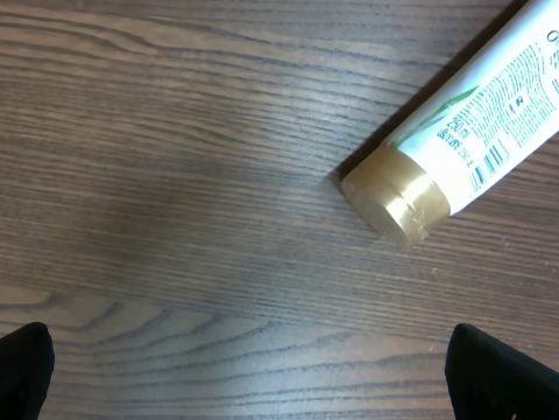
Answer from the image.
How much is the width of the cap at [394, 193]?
4.5 centimetres
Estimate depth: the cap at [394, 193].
17.0 centimetres
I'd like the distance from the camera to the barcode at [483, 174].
17.2 centimetres
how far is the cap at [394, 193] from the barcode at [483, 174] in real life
4.4 centimetres
